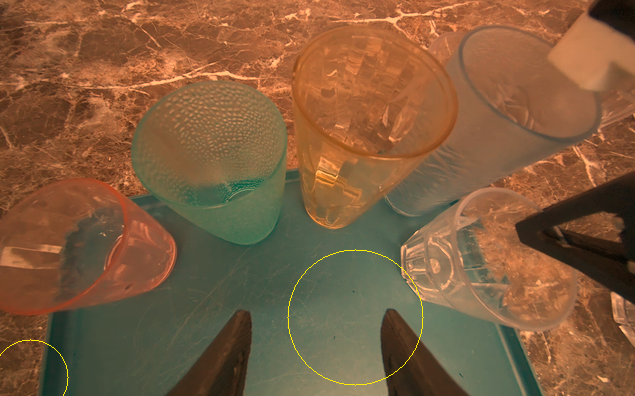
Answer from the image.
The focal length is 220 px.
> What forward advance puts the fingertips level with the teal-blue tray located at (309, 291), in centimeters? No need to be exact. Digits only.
9
